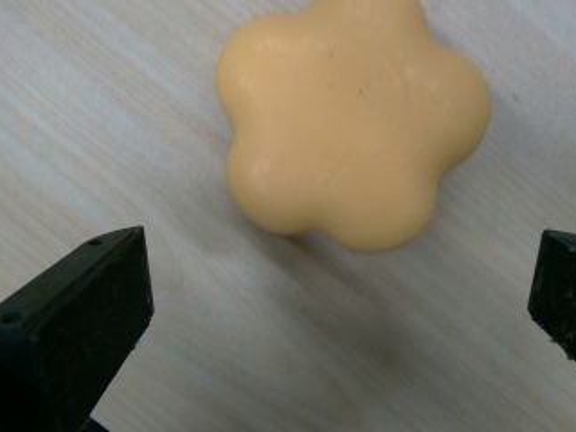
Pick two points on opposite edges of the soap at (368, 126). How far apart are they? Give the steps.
Real size ≈ 6.1 cm
Endpoints: (233, 126), (486, 126)
Size in the image = 486 - 233 = 253 px
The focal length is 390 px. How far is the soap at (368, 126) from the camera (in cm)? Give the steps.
Distance = focal length * real size / size in the image = 390 * 6.1 / 253 = 9.4 cm
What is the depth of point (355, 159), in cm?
9.1
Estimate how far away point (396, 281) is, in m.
0.128
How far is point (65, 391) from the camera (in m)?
0.060
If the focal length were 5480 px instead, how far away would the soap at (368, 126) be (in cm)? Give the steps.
Distance = focal length * real size / size in the image = 5480 * 6.1 / 253 = 132.1 cm
